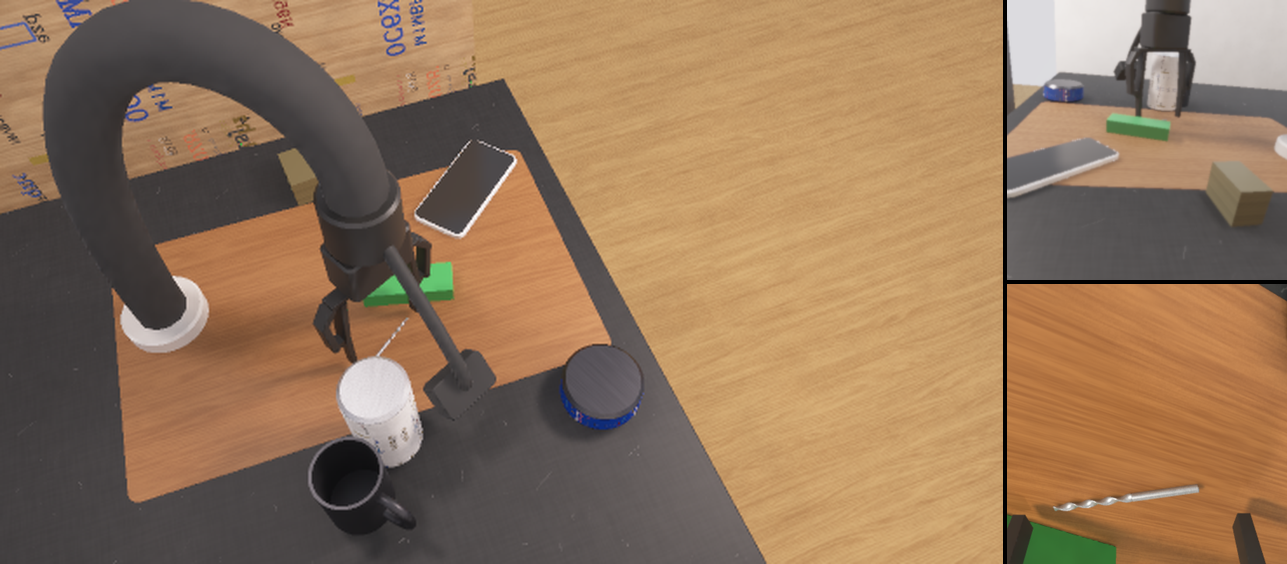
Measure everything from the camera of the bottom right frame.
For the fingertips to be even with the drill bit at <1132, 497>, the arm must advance 6 mm.
